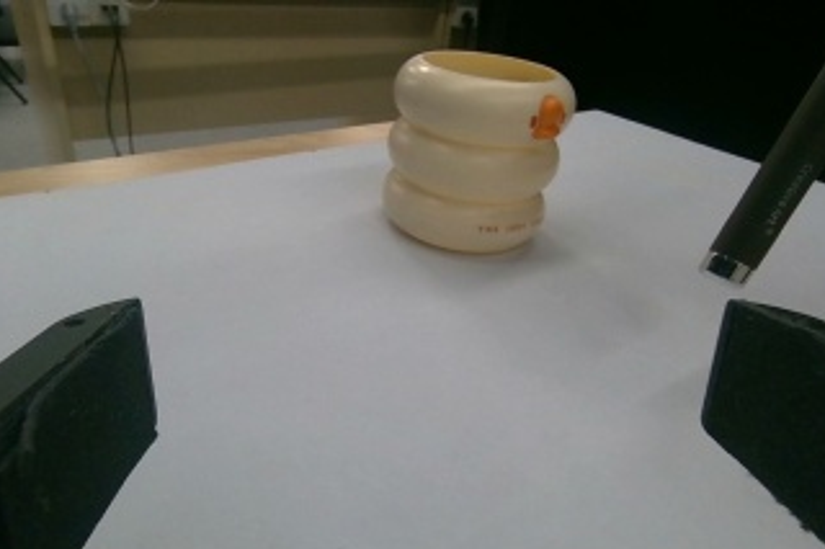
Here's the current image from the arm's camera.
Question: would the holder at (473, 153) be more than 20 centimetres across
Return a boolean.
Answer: False

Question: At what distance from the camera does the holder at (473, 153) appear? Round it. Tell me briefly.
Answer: 30 centimetres or so.

